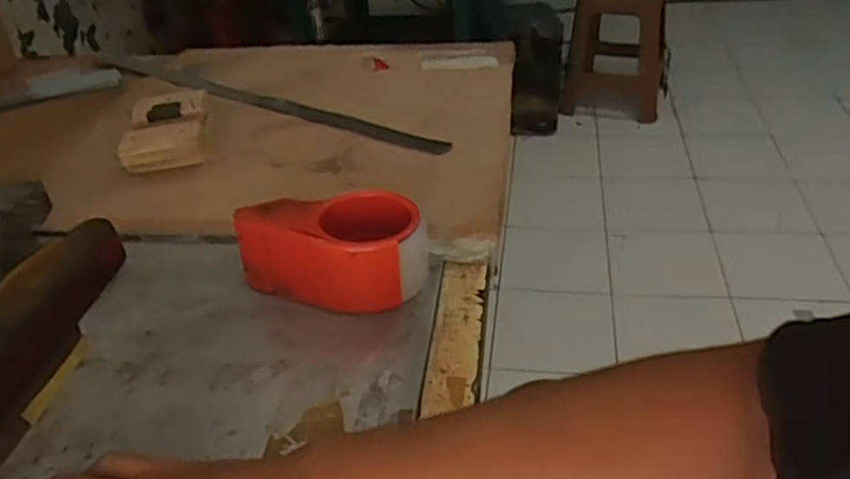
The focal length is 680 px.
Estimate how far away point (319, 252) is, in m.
0.482
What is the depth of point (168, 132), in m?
0.711
